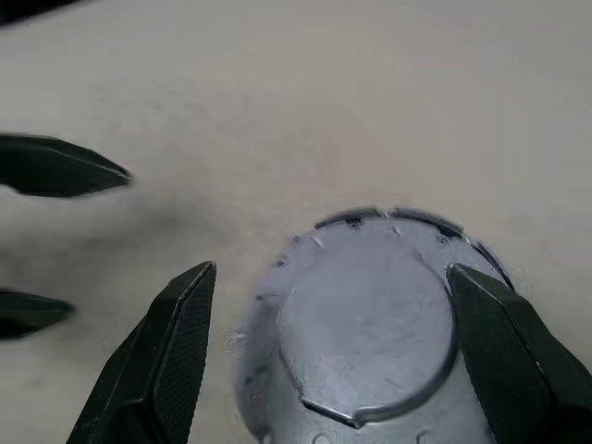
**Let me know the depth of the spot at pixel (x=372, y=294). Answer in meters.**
0.104 metres.

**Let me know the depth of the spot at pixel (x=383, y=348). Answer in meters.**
0.094 metres.

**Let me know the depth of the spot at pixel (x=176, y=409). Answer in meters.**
0.068 metres.

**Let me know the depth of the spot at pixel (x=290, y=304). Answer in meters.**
0.109 metres.

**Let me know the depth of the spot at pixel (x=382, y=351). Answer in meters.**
0.093 metres.

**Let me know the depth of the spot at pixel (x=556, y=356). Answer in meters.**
0.067 metres.

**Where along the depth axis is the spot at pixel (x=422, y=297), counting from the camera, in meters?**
0.101 metres.

